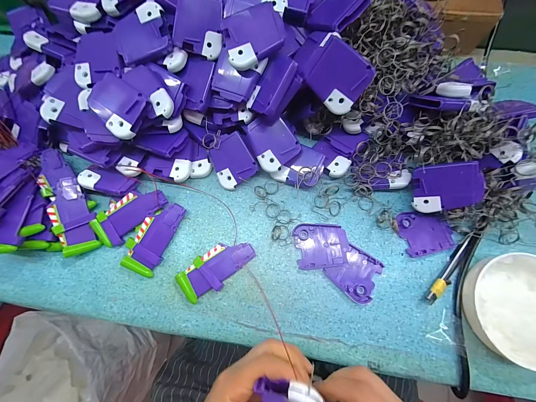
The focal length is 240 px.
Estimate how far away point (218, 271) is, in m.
0.27
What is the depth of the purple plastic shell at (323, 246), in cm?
28.4
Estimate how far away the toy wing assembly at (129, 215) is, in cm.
29.2
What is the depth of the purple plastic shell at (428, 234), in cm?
28.2
